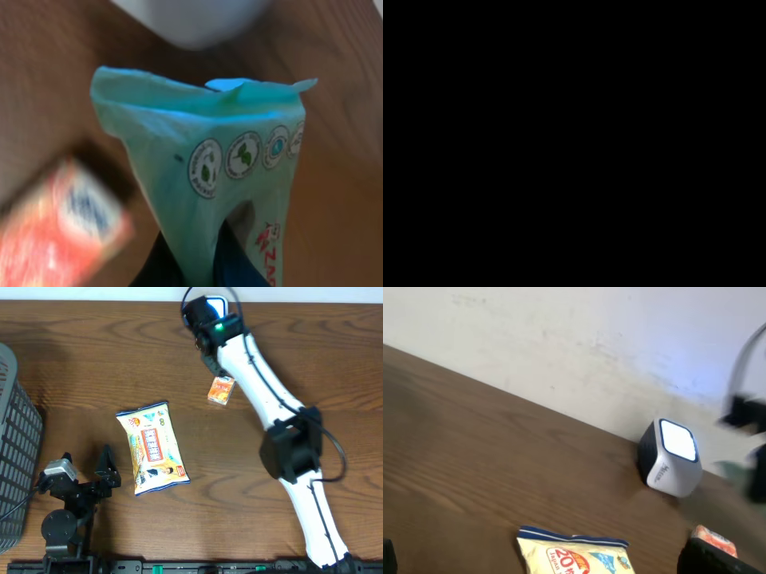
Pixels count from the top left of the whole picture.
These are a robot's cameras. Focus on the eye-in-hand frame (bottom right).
| the scanner at (670, 457) left-right relation to gripper | right |
| gripper advance to level with the scanner at (670, 457) | 35.8 centimetres |
